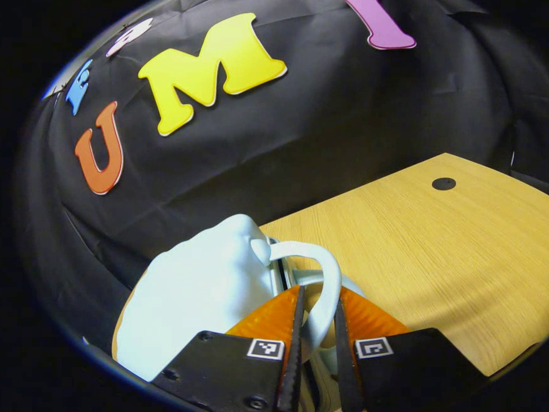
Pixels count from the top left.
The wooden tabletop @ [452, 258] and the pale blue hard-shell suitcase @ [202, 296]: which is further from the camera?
My answer is the wooden tabletop.
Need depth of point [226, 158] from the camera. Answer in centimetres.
Roughly 43.2 cm.
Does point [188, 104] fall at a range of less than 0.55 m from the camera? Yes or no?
yes
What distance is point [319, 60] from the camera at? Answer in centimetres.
About 30.7 cm.
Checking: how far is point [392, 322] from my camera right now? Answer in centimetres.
It's about 7.5 cm away.
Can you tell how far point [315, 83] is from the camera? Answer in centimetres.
Approximately 33.5 cm.
